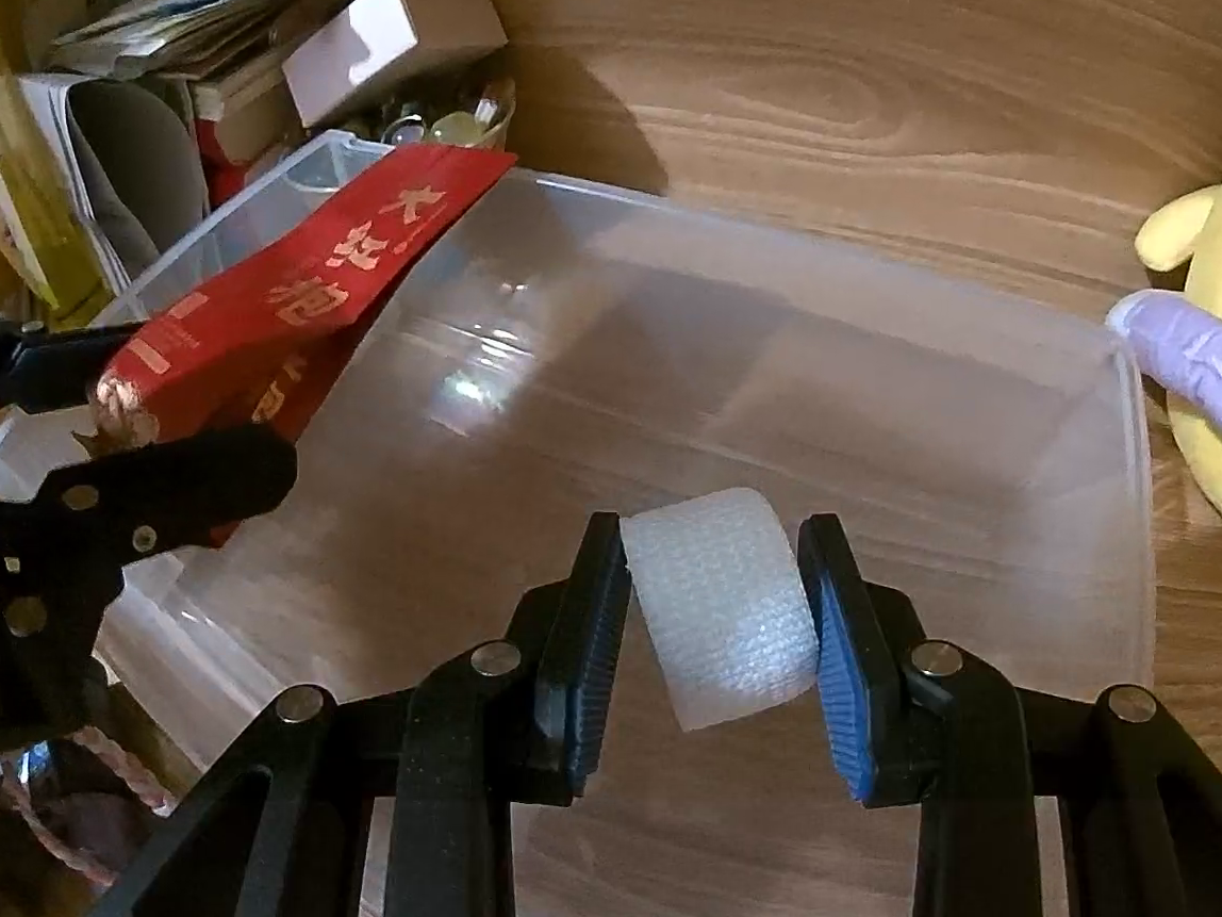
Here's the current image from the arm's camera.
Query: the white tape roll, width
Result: ~2.4 cm.
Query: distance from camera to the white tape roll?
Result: ~9.6 cm.
